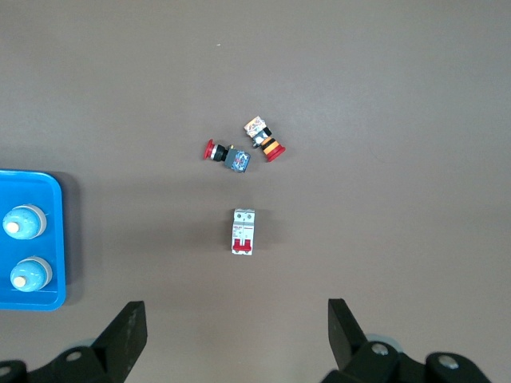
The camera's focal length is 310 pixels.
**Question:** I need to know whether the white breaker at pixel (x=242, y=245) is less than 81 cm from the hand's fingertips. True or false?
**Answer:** True

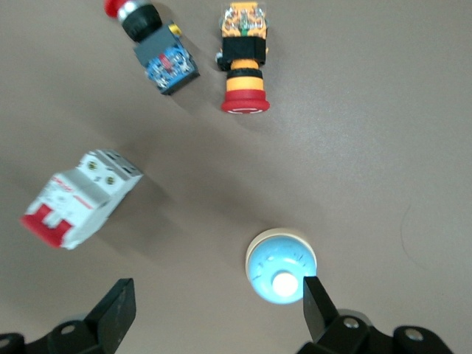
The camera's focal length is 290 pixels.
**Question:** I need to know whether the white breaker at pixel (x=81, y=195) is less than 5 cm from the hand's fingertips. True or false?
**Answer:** False

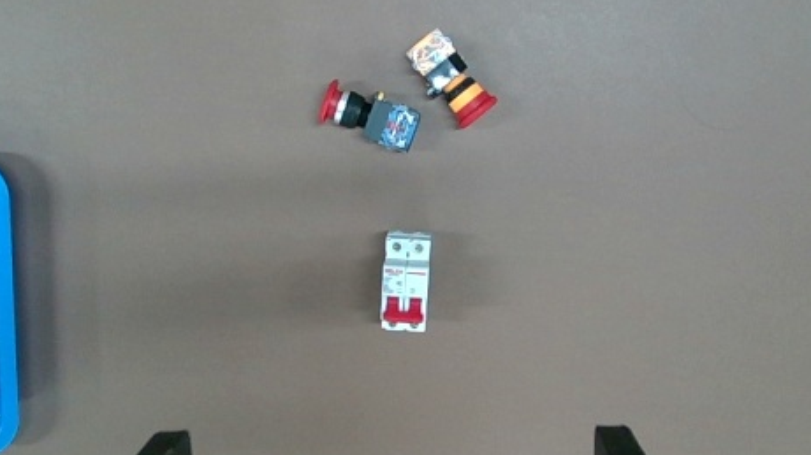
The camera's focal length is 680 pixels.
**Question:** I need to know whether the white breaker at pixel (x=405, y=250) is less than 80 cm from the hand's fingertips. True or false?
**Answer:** True

